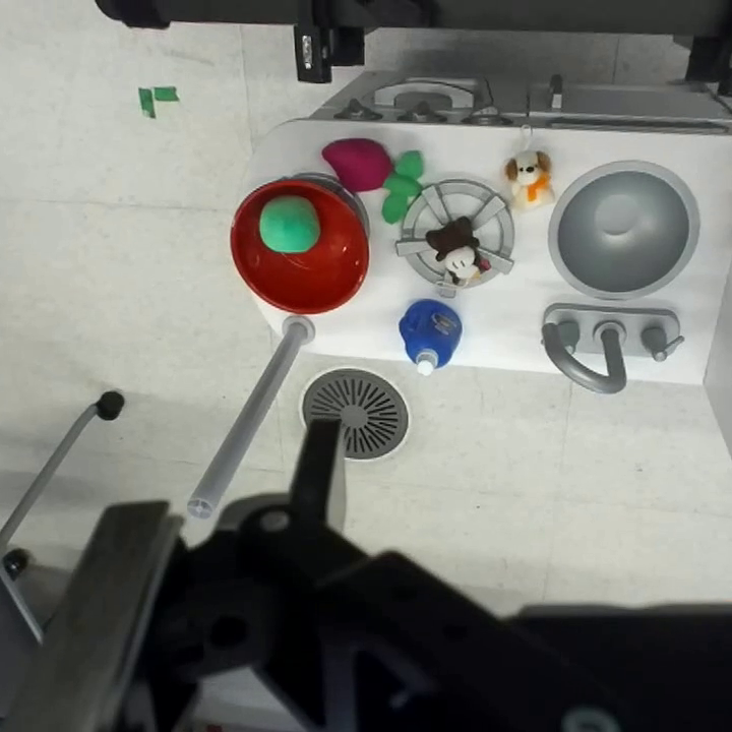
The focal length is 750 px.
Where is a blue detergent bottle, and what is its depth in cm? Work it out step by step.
Location: (430, 327)
Opposite edges: (408, 355), (452, 310)
Size in pixels = √((452 − 408)² + (355 − 310)²) = 63 px
Physical size ≈ 7.9 cm
Depth = focal length × physical size / size in pixels = 750 × 7.9 / 63 = 94.0 cm
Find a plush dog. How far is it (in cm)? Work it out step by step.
Location: (530, 181)
Opposite edges: (526, 151), (531, 207)
Size in pixels = √((531 − 526)² + (207 − 151)²) = 56 px
Physical size ≈ 5.9 cm
Depth = focal length × physical size / size in pixels = 750 × 5.9 / 56 = 79.0 cm
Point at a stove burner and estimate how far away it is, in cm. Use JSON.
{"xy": [491, 212], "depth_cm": 84.5}
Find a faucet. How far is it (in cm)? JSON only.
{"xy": [614, 358], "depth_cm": 83.1}
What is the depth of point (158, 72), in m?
1.309
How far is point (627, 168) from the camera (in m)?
0.812
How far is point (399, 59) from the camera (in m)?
1.162
